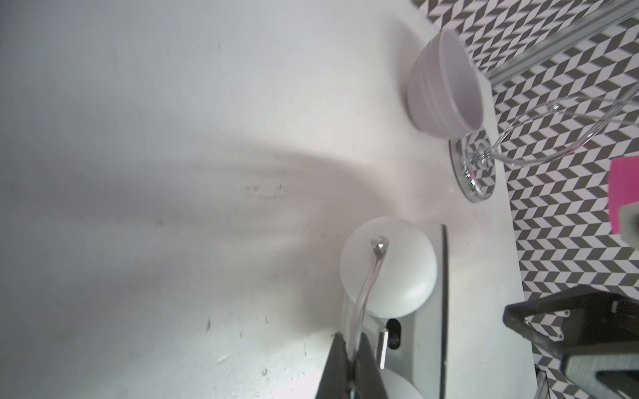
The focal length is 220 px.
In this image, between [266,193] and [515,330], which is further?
[515,330]

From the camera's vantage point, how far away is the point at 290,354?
15.8 centimetres

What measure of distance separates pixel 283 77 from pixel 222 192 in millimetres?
110

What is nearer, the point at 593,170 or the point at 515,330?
the point at 515,330

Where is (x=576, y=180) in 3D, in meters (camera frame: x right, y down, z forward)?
(0.556, -0.058, 0.504)

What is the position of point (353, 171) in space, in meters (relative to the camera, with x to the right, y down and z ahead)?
(0.024, -0.034, 0.229)

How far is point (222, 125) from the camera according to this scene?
0.497ft

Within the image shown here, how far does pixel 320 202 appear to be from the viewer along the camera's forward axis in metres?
0.196

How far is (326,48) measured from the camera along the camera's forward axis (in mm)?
233

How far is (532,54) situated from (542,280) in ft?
1.706

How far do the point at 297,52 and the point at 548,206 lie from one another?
0.658 meters

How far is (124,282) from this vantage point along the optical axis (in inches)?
4.34

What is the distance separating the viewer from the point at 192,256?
0.424 feet

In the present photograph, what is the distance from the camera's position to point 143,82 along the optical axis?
0.127 m

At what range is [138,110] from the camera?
124 millimetres

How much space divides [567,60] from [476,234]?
1.603 feet

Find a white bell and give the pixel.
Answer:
(387, 265)

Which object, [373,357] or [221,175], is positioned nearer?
[373,357]
